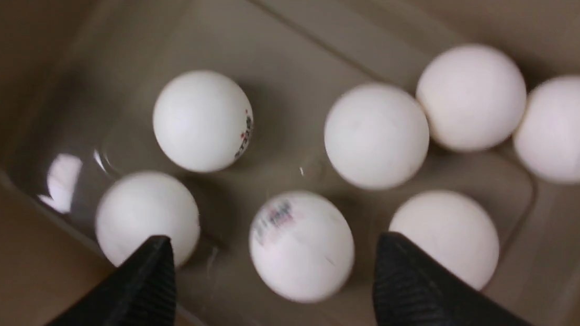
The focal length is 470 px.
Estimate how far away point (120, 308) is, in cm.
8.2
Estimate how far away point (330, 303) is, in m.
0.208
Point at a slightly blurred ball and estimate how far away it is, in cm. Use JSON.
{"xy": [300, 245], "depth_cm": 17.1}
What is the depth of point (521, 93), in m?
0.181
